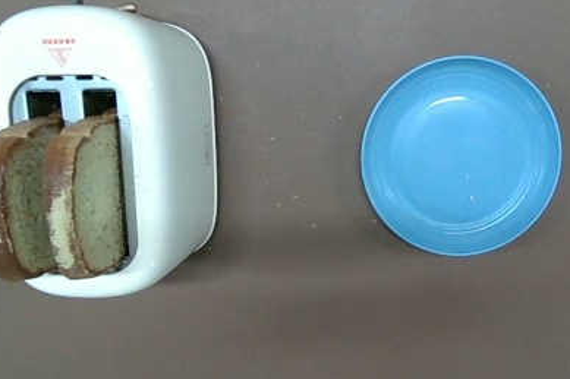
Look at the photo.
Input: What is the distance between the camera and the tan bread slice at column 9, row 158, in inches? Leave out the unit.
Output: 14.1
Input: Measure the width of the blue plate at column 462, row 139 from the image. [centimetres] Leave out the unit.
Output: 19.8
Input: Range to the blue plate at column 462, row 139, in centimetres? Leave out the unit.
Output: 57.4
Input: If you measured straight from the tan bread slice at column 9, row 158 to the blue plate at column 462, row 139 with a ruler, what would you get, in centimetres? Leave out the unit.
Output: 39.3
